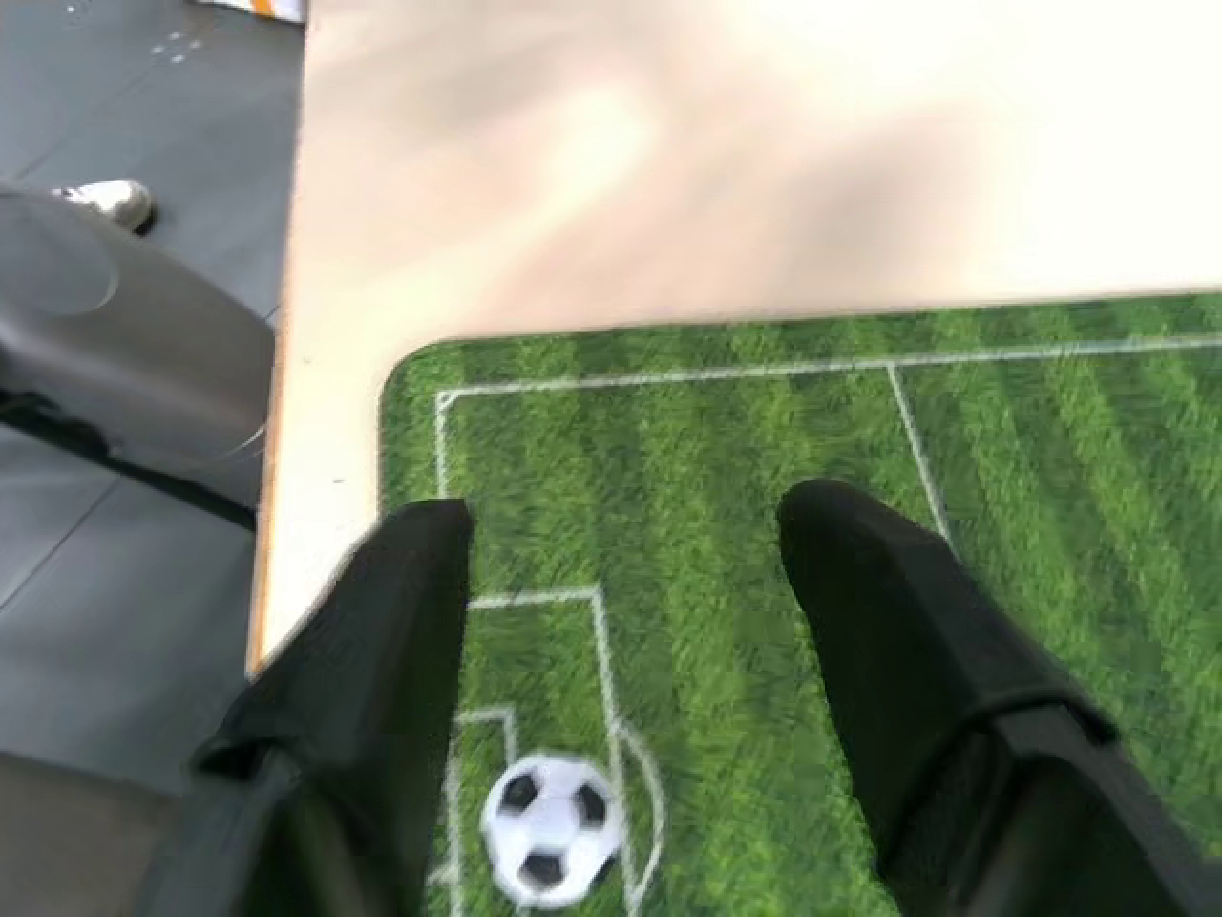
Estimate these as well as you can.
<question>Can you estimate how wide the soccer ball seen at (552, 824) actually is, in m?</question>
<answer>About 0.027 metres, judging by the image.</answer>
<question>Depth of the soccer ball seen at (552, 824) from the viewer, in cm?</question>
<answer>Approximately 14.2 centimetres.</answer>
